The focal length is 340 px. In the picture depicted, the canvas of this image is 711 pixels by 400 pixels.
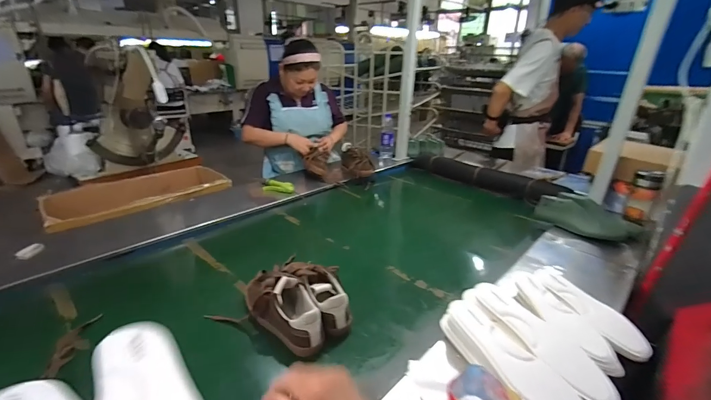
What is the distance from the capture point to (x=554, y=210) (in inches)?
45.44

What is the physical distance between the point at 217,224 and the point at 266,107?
0.701 metres

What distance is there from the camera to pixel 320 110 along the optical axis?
1.680m

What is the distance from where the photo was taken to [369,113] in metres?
2.172

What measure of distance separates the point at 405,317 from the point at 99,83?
160.6cm

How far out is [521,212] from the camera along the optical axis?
1.424 meters

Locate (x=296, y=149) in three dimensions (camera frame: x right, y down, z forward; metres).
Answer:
(-0.273, -0.233, 1.579)

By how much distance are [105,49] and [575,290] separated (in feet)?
6.265

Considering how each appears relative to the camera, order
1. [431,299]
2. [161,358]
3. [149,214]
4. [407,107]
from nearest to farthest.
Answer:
[161,358] → [431,299] → [149,214] → [407,107]

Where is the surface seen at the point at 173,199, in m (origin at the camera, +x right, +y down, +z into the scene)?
(-0.670, -0.001, 1.258)

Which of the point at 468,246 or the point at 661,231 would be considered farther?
the point at 468,246

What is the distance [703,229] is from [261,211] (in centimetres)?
120.9

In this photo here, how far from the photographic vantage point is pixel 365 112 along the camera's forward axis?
7.417 ft

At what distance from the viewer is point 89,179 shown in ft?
4.858

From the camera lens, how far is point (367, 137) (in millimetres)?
2222

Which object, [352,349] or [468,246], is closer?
[352,349]

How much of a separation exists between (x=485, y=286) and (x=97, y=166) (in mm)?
1633

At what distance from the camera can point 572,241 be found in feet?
3.485

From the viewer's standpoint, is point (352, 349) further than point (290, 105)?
No

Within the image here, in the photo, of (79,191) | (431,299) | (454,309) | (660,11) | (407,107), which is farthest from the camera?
(407,107)

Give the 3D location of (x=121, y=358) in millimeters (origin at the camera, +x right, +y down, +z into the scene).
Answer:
(-219, 149, 320)

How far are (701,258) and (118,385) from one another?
1127 millimetres

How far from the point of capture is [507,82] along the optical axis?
70.59 inches
